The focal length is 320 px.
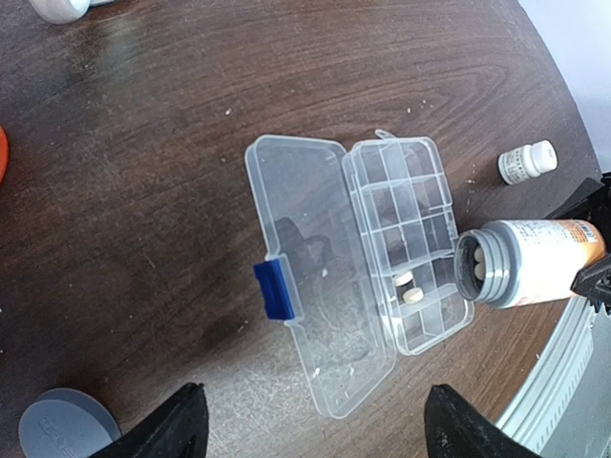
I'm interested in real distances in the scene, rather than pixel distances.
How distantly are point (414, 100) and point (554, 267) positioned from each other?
0.153 metres

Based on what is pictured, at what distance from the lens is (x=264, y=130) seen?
17.0cm

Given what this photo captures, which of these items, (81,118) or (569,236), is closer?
(81,118)

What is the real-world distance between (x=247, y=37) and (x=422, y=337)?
219mm

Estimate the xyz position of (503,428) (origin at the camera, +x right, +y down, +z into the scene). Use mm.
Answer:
(178, 179, 229)

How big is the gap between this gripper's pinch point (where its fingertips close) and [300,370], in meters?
0.073

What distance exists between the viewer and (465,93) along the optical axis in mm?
249

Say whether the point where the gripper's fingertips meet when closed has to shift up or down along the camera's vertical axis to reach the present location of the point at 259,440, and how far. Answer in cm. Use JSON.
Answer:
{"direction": "down", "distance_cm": 5.6}

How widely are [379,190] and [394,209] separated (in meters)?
0.015

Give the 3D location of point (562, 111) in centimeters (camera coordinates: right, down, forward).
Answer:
(37.8, -19.4, 36.1)

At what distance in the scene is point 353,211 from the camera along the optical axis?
186mm

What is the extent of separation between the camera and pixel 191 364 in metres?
0.141

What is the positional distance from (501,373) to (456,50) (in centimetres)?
30.5

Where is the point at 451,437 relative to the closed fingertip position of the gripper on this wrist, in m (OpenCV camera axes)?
(0.039, 0.004, -0.018)

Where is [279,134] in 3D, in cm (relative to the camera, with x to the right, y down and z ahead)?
(-1.9, -5.9, 17.3)

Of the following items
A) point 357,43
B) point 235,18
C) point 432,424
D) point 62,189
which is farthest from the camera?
point 357,43

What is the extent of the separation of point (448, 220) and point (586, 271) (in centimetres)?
10.1

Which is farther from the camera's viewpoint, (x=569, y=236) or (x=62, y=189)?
(x=569, y=236)

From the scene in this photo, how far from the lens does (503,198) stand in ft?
0.829

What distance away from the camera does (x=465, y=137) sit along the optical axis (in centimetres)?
23.9

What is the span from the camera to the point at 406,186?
0.656 feet

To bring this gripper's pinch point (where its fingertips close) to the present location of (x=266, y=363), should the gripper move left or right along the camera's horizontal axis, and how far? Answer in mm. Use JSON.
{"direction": "left", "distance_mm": 25}

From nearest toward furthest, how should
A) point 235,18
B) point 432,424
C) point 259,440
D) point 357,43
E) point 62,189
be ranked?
1. point 432,424
2. point 62,189
3. point 259,440
4. point 235,18
5. point 357,43

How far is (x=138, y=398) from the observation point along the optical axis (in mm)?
128

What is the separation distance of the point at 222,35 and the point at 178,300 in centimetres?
15.5

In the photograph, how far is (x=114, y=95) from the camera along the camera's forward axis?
0.449 feet

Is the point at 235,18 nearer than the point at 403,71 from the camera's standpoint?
Yes
